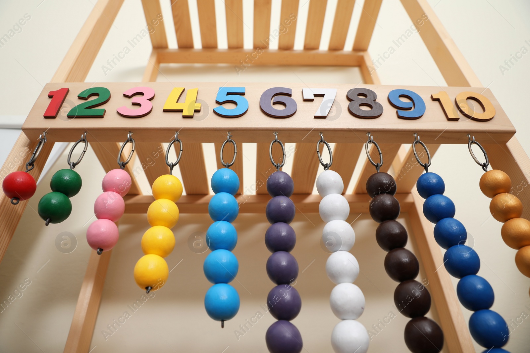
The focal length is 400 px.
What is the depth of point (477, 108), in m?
0.288
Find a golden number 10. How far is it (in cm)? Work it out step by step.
Location: (465, 106)
Edge pixels: (431, 98), (494, 111)
Apparent span = √((494 − 431)² + (111 − 98)²) = 64 px
True span ≈ 4.6 cm
Distance from the camera = focal length × true span / apparent span = 400 × 4.6 / 64 = 28.7 cm
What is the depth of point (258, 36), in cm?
49.4
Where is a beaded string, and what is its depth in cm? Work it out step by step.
Location: (223, 243)
Edge pixels: (221, 326), (228, 134)
Apparent span = √((228 − 221)² + (326 − 134)²) = 192 px
True span ≈ 10.9 cm
Distance from the camera = focal length × true span / apparent span = 400 × 10.9 / 192 = 22.7 cm
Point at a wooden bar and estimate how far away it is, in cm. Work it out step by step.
Location: (259, 203)
Edge pixels: (126, 203), (412, 201)
Apparent span = √((412 − 126)² + (203 − 201)²) = 286 px
True span ≈ 26.5 cm
Distance from the camera = focal length × true span / apparent span = 400 × 26.5 / 286 = 37.1 cm
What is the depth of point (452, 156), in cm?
43.5
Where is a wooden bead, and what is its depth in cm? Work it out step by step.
Location: (505, 207)
Edge pixels: (490, 207), (522, 207)
Apparent span = 522 − 490 = 32 px
True span ≈ 2.0 cm
Distance from the camera = focal length × true span / apparent span = 400 × 2.0 / 32 = 25.0 cm
